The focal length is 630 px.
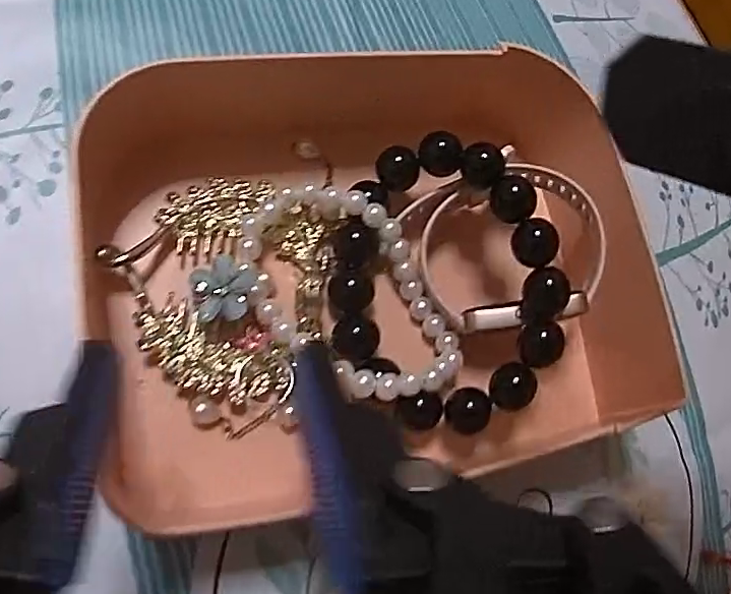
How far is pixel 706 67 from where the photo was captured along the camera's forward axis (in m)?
0.074

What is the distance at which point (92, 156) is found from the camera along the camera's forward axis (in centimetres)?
15.9

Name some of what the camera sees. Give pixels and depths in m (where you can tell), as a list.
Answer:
- flower clip [222, 287]: 0.185 m
- pearl bracelet [413, 305]
- black bead bracelet [535, 249]
- pink tray [572, 132]: 0.219 m
- pink band [581, 203]

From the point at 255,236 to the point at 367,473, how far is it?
0.393ft

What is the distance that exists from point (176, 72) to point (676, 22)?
31.4 centimetres

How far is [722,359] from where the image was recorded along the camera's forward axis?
26.2 centimetres

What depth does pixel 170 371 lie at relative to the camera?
18.2 centimetres

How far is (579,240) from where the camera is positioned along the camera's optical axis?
0.730ft

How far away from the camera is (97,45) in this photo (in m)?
0.208

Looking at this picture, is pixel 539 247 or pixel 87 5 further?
pixel 87 5

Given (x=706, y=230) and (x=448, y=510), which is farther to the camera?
(x=706, y=230)

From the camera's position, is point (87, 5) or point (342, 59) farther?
point (87, 5)

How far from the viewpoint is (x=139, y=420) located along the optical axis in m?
0.178

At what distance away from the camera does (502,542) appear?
0.245 feet

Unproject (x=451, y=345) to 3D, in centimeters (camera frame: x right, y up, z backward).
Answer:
(2.9, -1.6, -20.6)

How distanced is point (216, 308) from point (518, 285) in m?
0.113

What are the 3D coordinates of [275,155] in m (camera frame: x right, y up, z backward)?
(-0.031, 0.049, -0.210)

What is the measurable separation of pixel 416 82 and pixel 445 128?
1.20 inches
